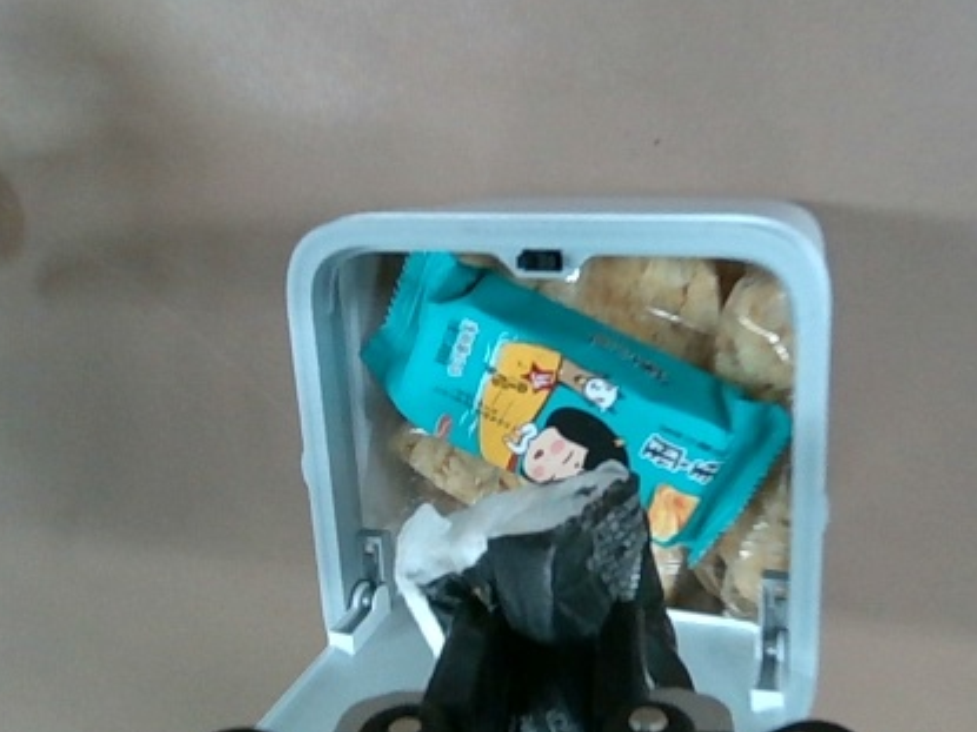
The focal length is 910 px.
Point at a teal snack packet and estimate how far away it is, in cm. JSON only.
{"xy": [495, 368], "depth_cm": 24.9}
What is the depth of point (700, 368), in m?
0.276
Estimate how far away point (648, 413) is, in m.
0.245
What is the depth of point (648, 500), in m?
0.255
